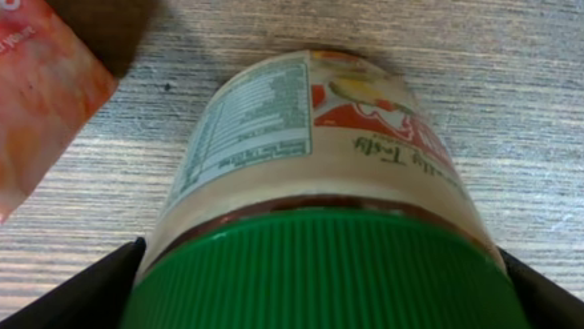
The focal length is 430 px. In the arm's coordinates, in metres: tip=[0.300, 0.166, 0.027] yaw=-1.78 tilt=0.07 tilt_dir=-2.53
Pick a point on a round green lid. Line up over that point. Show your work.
Round green lid: pixel (331, 277)
Going straight down, the gripper lands at: (305, 161)
Gap right in the image ≈ 0.001 m
Gap up in the image ≈ 0.028 m (as if seen from straight overhead; perspective puts the point's pixel below the landing spot)
Image right, in the arm's axes = (cos(yaw), sin(yaw)) = (cos(-1.78), sin(-1.78)) = (-0.208, -0.978)
Image up, in the arm's axes = (-sin(yaw), cos(yaw)) = (0.978, -0.208)
Move = gap right × image right + gap up × image up = 0.001 × (-0.208, -0.978) + 0.028 × (0.978, -0.208) = (0.027, -0.007) m
Target = tip + move = (0.300, 0.166) + (0.027, -0.007) = (0.327, 0.159) m
Length of the move = √(0.027² + (-0.007)²) = 0.028 m
Lined up before the move (within 0.02 m)? 0.028 ≥ 0.02, so no
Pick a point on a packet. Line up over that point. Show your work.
Packet: pixel (0, 84)
Going straight down, the gripper lands at: (305, 161)
Gap right in the image ≈ -0.056 m
Gap up in the image ≈ 0.042 m
Image right, in the arm's axes = (cos(yaw), sin(yaw)) = (cos(-1.78), sin(-1.78)) = (-0.208, -0.978)
Image up, in the arm's axes = (-sin(yaw), cos(yaw)) = (0.978, -0.208)
Move = gap right × image right + gap up × image up = -0.056 × (-0.208, -0.978) + 0.042 × (0.978, -0.208) = (0.053, 0.046) m
Target = tip + move = (0.300, 0.166) + (0.053, 0.046) = (0.353, 0.212) m
Length of the move = √(0.053² + 0.046²) = 0.070 m
Lined up before the move (within 0.02 m)? 0.070 ≥ 0.02, so no
